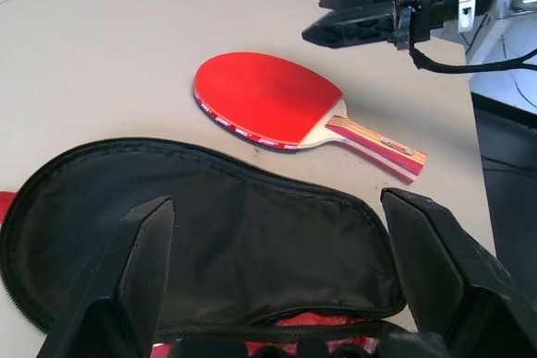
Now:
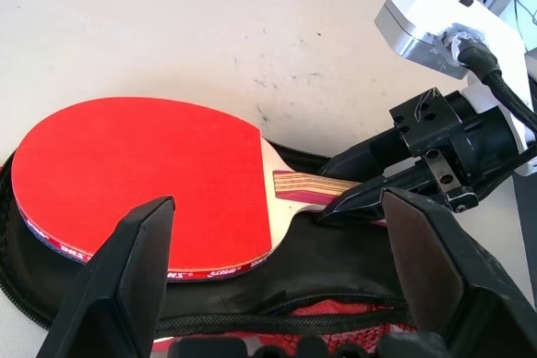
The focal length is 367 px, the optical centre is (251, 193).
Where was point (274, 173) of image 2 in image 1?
moved
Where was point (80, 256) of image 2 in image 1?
hidden
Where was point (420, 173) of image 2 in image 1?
hidden
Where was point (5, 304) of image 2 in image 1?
[13, 315]
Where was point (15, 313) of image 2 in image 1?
[22, 323]
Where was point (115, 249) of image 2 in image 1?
on the gripper
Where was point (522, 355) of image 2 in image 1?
on the gripper
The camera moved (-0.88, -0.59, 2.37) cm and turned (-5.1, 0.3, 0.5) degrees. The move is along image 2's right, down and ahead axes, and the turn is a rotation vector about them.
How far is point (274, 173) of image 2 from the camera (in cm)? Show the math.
Same point in image 1: it moved, so can't triangulate
Depth ~ 25.6 cm
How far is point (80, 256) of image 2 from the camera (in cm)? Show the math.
Same point in image 1: hidden, so can't triangulate
Depth ~ 19.7 cm
